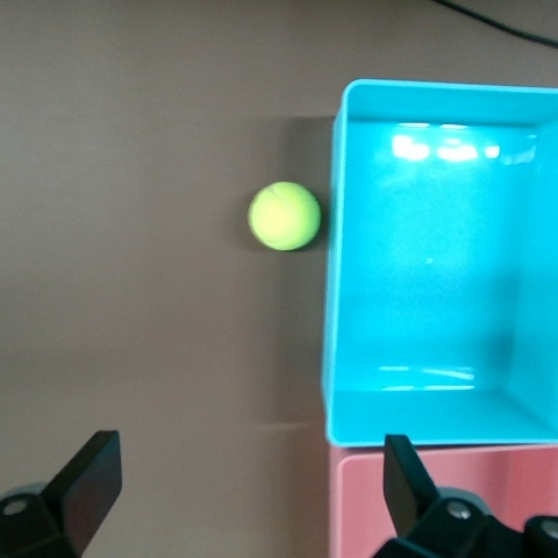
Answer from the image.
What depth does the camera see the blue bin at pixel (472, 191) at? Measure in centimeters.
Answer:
About 48.4 cm
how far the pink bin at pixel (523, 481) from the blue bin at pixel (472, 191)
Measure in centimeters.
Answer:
About 34.2 cm
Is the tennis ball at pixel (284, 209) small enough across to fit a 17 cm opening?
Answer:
Yes
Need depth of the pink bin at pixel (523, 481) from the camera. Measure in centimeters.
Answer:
About 52.1 cm
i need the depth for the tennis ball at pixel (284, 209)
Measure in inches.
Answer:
About 16.7 in
